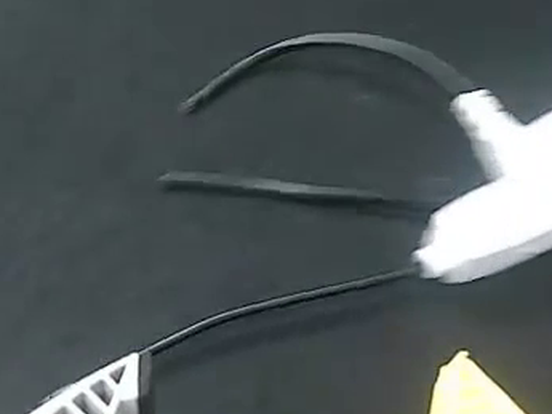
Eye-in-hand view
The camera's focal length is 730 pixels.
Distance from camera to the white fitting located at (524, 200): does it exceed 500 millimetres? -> No.
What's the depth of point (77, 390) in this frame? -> Around 10.7 centimetres.
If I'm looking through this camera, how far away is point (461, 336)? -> Around 22.9 centimetres.
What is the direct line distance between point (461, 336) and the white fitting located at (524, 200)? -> Around 4.5 centimetres.
